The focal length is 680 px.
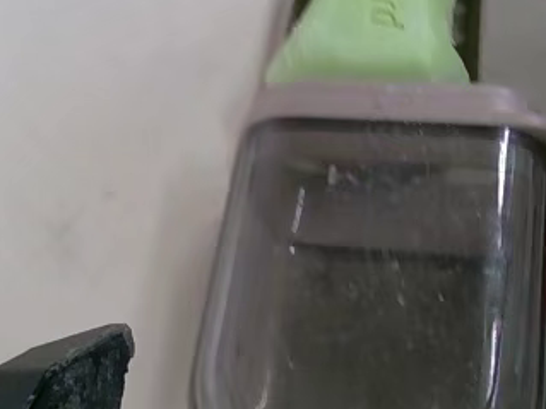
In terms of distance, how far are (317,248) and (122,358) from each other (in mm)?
45

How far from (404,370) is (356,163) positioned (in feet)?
0.139

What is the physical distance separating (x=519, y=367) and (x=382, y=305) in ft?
0.084

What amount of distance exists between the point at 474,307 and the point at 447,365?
1.1 cm

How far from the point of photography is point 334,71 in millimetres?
161

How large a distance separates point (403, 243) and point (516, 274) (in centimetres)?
2.1

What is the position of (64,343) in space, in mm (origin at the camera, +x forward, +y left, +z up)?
(91, 28, -19)

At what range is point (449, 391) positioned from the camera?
4.33 inches

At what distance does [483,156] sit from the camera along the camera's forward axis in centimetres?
12.8

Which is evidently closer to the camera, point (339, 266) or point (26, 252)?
point (339, 266)

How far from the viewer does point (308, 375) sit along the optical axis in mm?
118

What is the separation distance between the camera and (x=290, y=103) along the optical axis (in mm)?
141

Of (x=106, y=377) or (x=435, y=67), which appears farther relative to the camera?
(x=435, y=67)

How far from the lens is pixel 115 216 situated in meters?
0.185

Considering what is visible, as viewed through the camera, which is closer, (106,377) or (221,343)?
(106,377)

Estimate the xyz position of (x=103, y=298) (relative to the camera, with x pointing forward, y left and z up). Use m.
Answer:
(0.172, 0.043, -0.024)

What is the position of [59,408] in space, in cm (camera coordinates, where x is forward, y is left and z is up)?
(7.3, 2.3, -2.3)

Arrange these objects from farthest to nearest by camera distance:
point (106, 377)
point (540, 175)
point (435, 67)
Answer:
point (435, 67) > point (540, 175) > point (106, 377)

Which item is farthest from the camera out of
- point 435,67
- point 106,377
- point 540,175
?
point 435,67

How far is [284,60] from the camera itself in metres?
0.168

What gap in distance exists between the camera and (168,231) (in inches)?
7.04

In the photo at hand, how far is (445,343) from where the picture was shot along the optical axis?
11.4 centimetres
